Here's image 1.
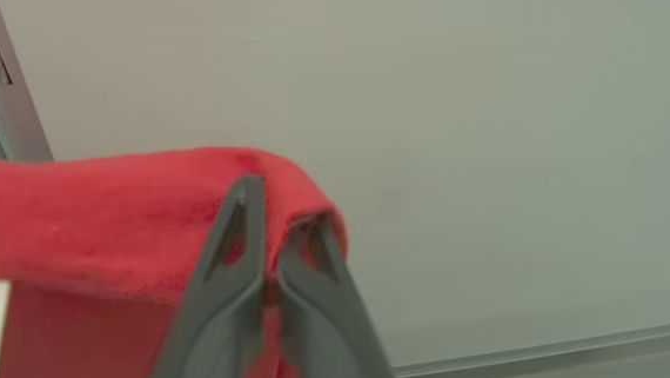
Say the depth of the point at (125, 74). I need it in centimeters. The depth is 41.1 cm.
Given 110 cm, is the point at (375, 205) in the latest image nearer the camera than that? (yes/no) yes
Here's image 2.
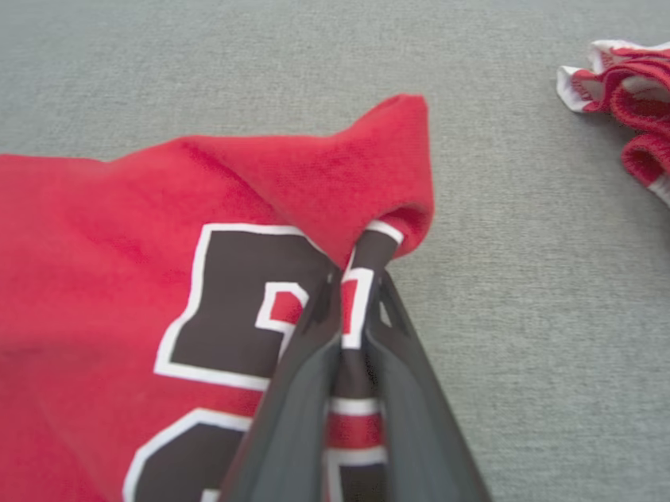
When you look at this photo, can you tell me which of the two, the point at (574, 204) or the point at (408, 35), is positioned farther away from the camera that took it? The point at (408, 35) lies farther out.
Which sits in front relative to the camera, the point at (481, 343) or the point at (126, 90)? The point at (481, 343) is nearer.
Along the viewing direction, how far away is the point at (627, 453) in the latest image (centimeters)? Looks like 13.0 cm.
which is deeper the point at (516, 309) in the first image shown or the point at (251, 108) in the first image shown The point at (516, 309) in the first image shown is further away.
